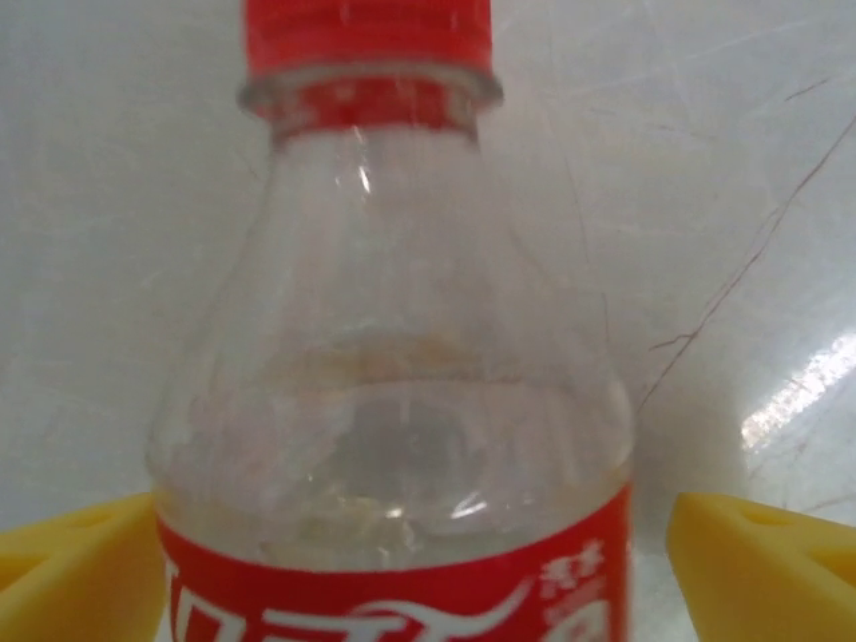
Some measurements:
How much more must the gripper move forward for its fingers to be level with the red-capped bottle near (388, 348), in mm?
11 millimetres
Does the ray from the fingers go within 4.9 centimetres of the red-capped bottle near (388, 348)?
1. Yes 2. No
1
